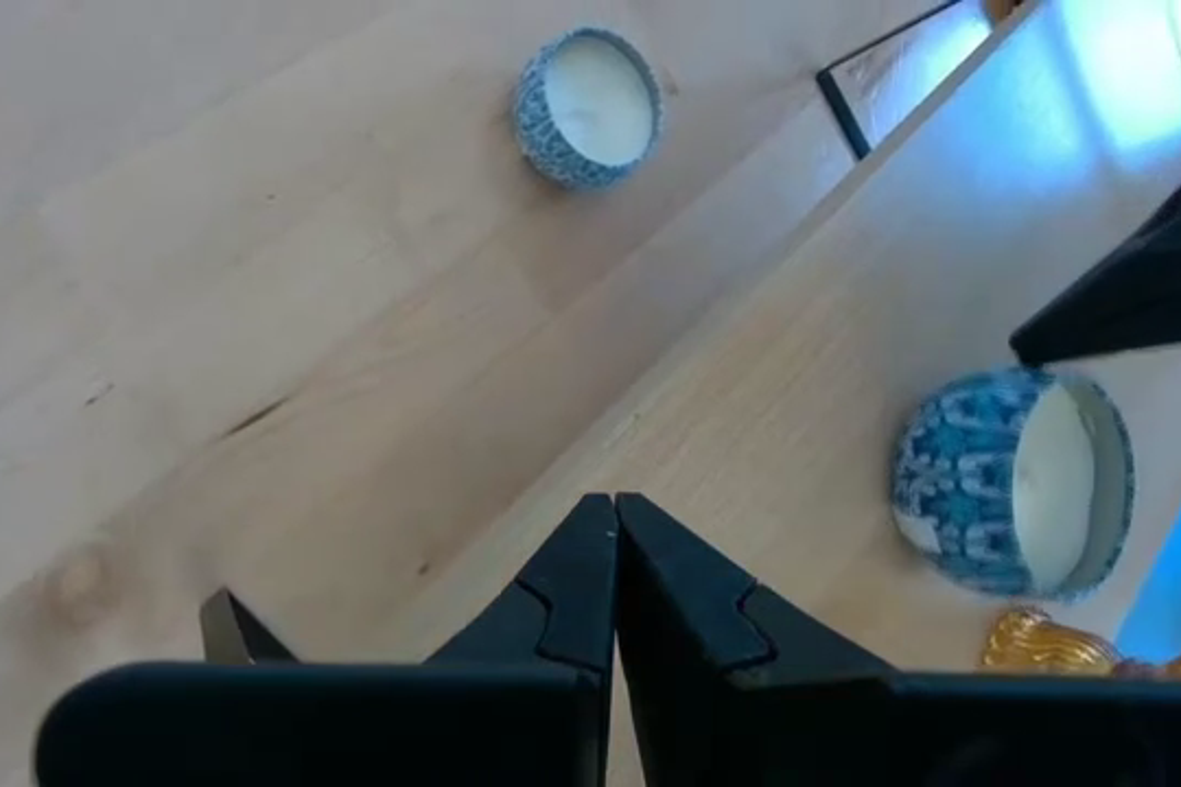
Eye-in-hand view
> the depth at the white patterned pot seen at [587, 112] in mm? Answer in JSON.
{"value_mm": 294}
> How wide do my fingers need to spread to hold the white patterned pot seen at [587, 112] in mm? Answer in JSON.
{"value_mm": 67}
> How much jaw opening does the blue-patterned holder seen at [952, 495] require in mm? Answer in JSON.
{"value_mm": 61}
> For this image, determine the depth of the blue-patterned holder seen at [952, 495]. [mm] Answer in JSON.
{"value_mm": 180}
